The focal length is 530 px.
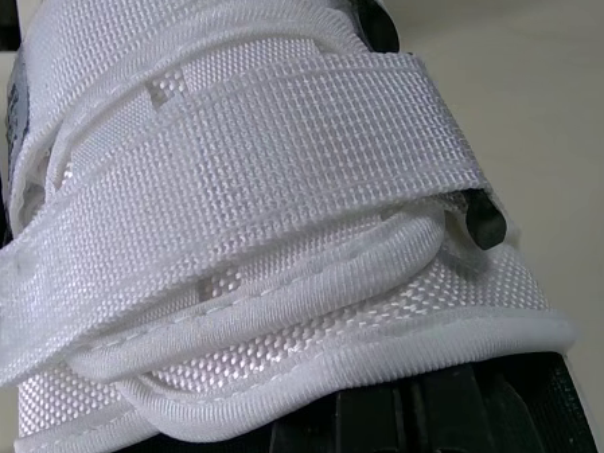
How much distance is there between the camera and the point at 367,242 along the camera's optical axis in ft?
0.216

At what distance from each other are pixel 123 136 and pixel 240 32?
2.5 centimetres

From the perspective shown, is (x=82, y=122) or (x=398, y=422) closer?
(x=398, y=422)

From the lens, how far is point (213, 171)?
75 mm

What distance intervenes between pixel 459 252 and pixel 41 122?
0.070 metres

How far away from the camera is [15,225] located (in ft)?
0.306

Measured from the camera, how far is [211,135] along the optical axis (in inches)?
3.07

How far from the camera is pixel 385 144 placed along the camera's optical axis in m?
0.073

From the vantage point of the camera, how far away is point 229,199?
0.072 metres

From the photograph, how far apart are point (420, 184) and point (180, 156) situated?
34 mm

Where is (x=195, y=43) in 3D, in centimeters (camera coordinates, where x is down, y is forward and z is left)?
(-3.0, 8.9, 1.7)

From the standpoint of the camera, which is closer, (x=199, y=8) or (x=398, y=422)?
(x=398, y=422)

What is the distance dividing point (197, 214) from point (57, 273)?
0.026 meters

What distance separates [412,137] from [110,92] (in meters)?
0.047

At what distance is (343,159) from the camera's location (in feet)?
0.234

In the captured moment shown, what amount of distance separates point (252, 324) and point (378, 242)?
19 mm

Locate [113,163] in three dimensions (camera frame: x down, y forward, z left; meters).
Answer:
(-0.009, 0.078, 0.027)

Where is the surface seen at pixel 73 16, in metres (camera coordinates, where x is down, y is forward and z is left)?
(-0.036, 0.094, 0.039)

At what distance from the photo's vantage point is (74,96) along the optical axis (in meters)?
0.087

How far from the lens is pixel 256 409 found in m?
0.065
